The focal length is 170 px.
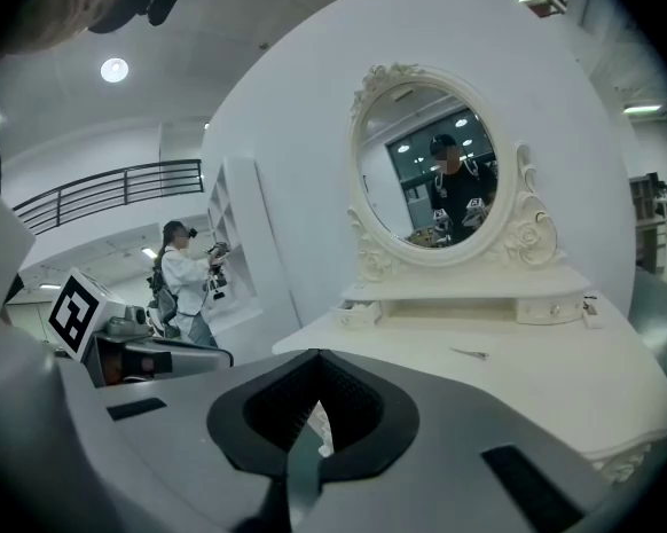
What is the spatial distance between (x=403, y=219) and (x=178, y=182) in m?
4.10

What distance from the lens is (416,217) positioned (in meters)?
0.55

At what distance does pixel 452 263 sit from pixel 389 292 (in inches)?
8.64

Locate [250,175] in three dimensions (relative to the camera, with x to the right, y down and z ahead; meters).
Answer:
(-0.616, -0.678, 1.123)

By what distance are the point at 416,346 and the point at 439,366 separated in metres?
0.09

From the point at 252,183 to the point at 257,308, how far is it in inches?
36.90

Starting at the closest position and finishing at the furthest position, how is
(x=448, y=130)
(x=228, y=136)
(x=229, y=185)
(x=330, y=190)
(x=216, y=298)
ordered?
(x=448, y=130)
(x=330, y=190)
(x=229, y=185)
(x=228, y=136)
(x=216, y=298)

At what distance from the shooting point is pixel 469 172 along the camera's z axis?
0.40 metres

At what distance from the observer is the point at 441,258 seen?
491mm

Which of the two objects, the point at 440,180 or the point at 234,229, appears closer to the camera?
the point at 440,180

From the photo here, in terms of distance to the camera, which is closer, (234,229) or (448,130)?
(448,130)

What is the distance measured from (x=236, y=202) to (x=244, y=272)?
569 mm

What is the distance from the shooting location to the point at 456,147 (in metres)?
0.40

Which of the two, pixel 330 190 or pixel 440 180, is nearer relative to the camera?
pixel 440 180

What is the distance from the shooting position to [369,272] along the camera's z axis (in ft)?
2.30

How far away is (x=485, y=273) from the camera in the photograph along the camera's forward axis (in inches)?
16.31

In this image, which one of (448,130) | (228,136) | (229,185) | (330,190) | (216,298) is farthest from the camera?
(216,298)

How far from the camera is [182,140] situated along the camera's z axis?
258.4 centimetres

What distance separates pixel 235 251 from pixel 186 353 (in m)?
1.33

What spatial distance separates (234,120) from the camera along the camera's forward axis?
1279 mm

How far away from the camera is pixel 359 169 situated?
2.029 ft

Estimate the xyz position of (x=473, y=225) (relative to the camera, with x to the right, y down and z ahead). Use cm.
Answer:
(41.9, -12.1, 43.2)

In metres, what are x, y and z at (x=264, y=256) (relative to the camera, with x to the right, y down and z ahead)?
(-0.487, -0.072, 1.160)
